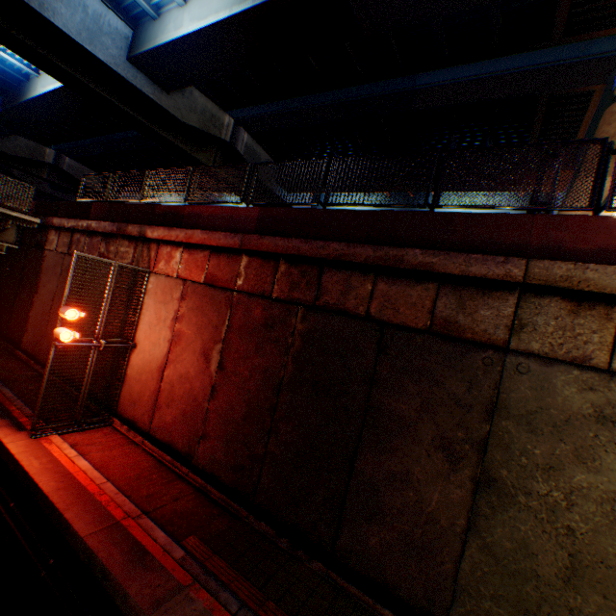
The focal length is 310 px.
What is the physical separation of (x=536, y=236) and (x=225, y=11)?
12450 millimetres

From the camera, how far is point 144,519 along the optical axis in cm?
609

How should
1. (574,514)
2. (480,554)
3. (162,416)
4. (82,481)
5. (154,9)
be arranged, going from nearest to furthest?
(574,514), (480,554), (82,481), (162,416), (154,9)

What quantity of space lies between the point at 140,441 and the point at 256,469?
414cm

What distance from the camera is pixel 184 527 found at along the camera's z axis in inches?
242

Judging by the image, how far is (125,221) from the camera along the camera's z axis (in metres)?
11.4

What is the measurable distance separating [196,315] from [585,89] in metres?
16.4

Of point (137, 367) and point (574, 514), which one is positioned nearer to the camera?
point (574, 514)

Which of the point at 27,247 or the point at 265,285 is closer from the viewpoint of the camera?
the point at 265,285

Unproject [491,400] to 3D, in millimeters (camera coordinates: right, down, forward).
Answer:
(2944, 1491, 4945)

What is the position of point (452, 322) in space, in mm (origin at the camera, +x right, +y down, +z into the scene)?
(2515, 259, 5348)

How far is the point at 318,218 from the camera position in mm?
7246

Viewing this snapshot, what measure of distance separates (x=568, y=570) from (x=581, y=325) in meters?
3.40

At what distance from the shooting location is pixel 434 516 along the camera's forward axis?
5141mm

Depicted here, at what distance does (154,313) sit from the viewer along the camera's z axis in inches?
376

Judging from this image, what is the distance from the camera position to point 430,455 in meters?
5.29

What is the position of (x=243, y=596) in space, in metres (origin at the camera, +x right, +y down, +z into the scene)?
(-1.03, 4.64, 4.96)

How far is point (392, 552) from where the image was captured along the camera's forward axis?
5383 millimetres

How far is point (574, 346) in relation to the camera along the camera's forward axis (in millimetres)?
4512

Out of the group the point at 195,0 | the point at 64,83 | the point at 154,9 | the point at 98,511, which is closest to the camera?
the point at 98,511

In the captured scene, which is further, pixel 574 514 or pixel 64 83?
pixel 64 83

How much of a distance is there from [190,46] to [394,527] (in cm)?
1686

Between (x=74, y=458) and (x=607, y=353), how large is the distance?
10.8 metres
